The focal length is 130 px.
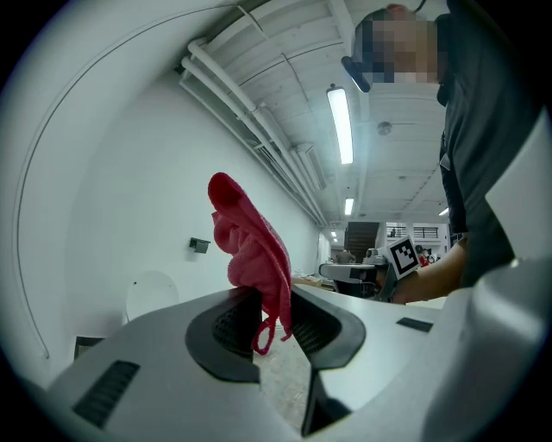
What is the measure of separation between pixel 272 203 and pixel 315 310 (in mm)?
2159

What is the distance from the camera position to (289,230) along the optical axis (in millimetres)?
2696

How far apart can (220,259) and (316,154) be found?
2.015m

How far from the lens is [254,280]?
3.74 inches

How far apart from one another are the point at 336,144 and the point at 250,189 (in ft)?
4.683

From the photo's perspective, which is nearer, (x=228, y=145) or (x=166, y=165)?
(x=166, y=165)

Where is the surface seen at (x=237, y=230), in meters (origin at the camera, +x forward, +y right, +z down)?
(0.106, -0.029, 0.007)

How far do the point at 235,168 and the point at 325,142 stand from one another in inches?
54.84

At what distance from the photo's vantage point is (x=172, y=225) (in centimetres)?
93.9

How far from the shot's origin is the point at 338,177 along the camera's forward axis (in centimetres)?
230.7

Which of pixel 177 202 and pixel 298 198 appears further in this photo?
pixel 298 198

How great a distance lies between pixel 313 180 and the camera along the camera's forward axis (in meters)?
2.339

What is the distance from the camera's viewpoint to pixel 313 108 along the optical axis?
1.269 meters

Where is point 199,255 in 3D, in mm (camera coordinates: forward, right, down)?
(1137, -705, 324)

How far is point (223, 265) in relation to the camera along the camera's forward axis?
1.359m

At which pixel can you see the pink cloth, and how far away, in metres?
(250, 250), 0.096 metres

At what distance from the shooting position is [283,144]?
163.7 cm

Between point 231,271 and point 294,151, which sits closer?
point 231,271
